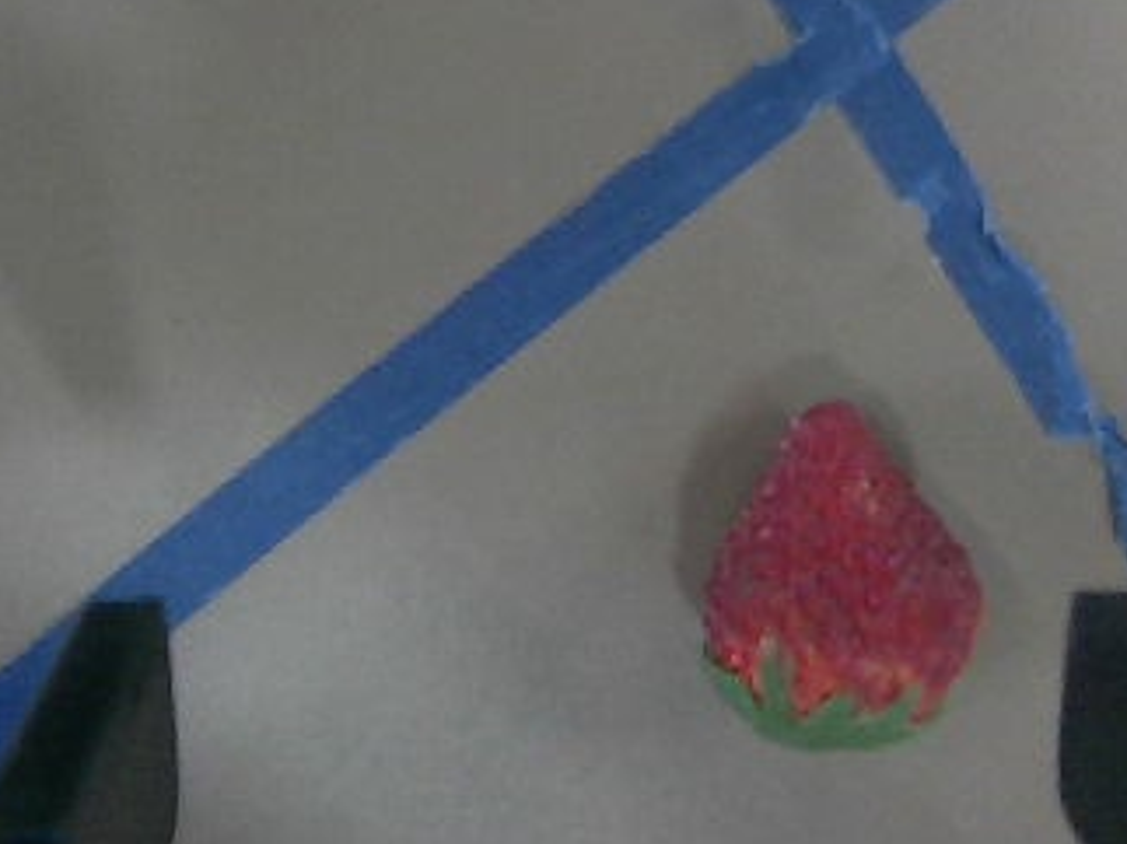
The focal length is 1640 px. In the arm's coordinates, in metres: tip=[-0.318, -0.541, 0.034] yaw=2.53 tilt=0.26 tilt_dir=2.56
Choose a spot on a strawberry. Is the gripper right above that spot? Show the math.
Strawberry: at (841, 593)
Spot straight below the gripper: (522, 527)
Offset right in the picture ≈ 0.029 m
Offset up in the picture ≈ -0.002 m
Picture right, in the arm's axes = (cos(yaw), sin(yaw)) = (cos(2.53), sin(2.53)) = (-0.819, 0.574)
Picture up, in the arm's axes = (-sin(yaw), cos(yaw)) = (-0.574, -0.819)
Move = offset right × picture right + offset up × picture up = 0.029 × (-0.819, 0.574) + (-0.002) × (-0.574, -0.819) = (-0.023, 0.018) m
New position = tip + move = (-0.318, -0.541) + (-0.023, 0.018) = (-0.341, -0.523) m
Distance to move = √((-0.023)² + 0.018²) = 0.029 m
Lined up (within 0.02 m)? 0.029 ≥ 0.02, so no
